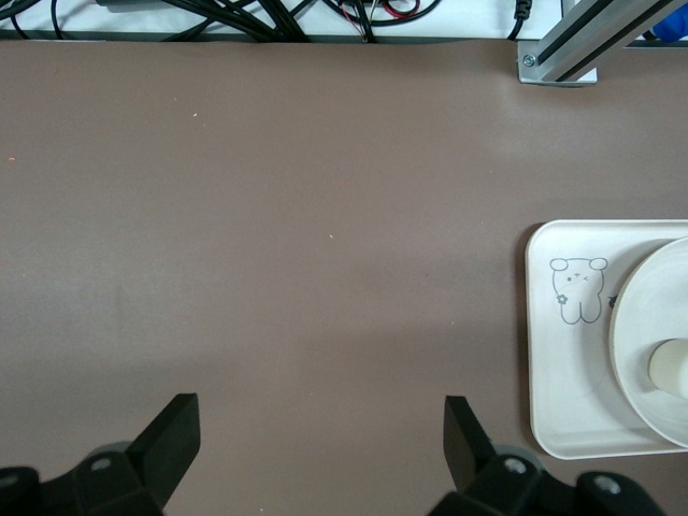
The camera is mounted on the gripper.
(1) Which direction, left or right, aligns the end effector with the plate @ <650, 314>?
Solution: right
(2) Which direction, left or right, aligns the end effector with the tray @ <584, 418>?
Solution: right
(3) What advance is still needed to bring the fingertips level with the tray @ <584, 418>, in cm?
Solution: 22cm
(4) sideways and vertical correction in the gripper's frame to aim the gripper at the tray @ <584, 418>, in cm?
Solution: right by 23cm, down by 10cm
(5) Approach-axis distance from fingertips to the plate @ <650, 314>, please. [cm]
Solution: 24cm
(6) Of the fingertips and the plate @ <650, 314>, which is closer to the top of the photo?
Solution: the plate @ <650, 314>
